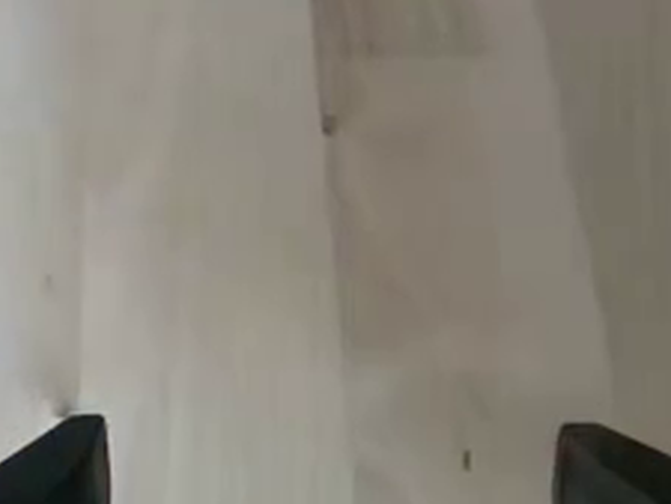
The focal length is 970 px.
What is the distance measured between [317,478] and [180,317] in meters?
0.039

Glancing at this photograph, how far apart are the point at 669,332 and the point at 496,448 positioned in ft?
0.141

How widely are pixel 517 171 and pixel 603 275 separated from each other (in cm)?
2.7

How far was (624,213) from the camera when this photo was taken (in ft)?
0.658

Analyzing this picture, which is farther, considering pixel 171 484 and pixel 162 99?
pixel 162 99

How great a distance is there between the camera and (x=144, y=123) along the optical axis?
0.197 meters

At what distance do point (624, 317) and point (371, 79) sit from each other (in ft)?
0.230

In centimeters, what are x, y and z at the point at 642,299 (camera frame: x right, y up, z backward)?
(5.8, -0.9, -19.3)

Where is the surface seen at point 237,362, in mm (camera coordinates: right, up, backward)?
(-19, -20, -177)

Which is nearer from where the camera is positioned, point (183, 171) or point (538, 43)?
point (183, 171)

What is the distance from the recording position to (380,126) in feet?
0.666

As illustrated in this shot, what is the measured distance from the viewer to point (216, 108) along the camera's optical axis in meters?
0.201

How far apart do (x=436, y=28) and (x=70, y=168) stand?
84 mm

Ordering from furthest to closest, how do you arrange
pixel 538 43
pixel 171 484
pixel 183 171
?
pixel 538 43
pixel 183 171
pixel 171 484

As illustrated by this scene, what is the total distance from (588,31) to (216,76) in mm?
81

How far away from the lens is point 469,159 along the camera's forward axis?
20.2 centimetres

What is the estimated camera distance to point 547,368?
0.183 metres

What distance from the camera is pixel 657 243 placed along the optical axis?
19.9cm

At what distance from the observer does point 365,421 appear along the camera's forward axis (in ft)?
0.571

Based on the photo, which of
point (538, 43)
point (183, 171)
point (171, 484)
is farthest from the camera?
point (538, 43)

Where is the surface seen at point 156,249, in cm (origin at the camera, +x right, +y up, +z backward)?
(-3.5, 0.1, -18.5)

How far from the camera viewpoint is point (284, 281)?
0.610ft

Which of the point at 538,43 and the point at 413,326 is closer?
the point at 413,326
